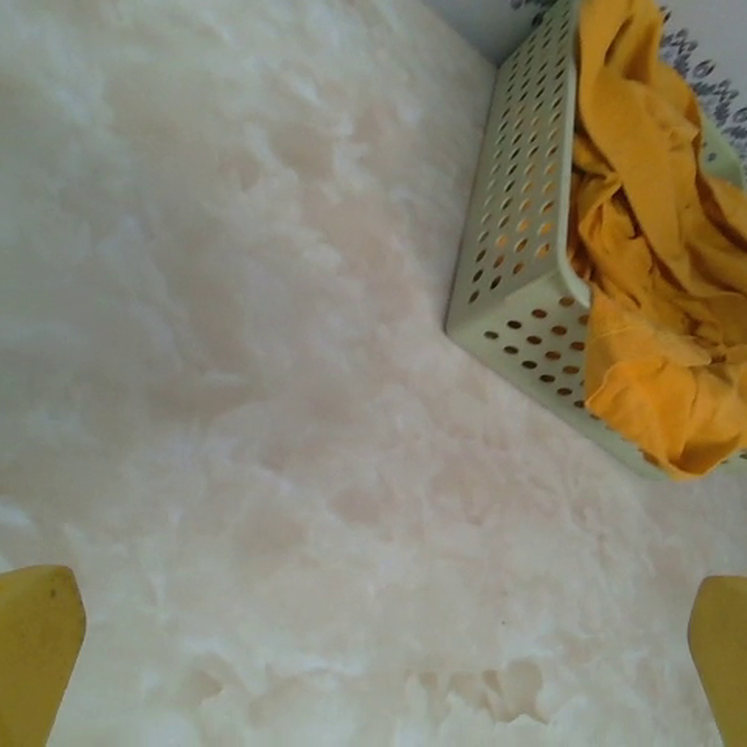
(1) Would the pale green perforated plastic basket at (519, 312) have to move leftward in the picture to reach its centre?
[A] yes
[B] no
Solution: [A] yes
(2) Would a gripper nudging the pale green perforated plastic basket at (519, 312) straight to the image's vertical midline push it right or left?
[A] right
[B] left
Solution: [B] left
